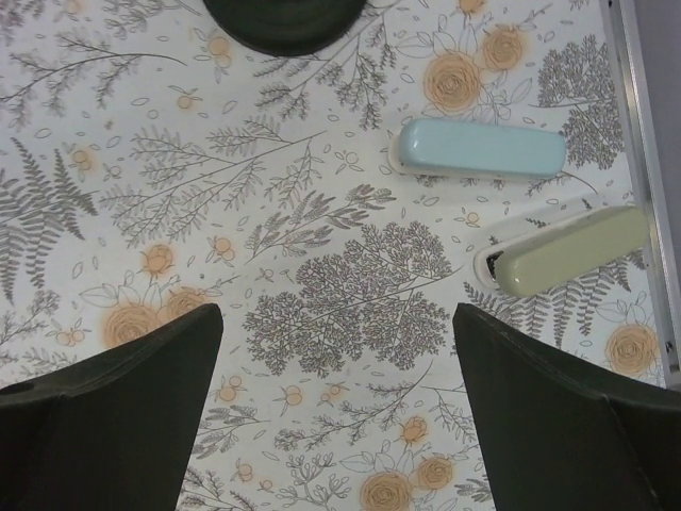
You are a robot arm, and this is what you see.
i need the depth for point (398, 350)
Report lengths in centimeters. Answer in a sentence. The range from the camera to point (398, 350) is 30.2 centimeters.
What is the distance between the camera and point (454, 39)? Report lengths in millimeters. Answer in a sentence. The distance from the camera to point (454, 39) is 279 millimeters.
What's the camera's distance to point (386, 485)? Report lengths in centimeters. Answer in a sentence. The estimated depth of point (386, 485) from the camera is 31.4 centimeters.
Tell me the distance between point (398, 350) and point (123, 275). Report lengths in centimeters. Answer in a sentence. distance from point (398, 350) to point (123, 275) is roughly 19.9 centimeters
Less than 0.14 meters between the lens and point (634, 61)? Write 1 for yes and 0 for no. 0
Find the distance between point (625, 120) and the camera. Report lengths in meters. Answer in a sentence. Relative to the camera, point (625, 120) sits at a depth of 0.298 meters.
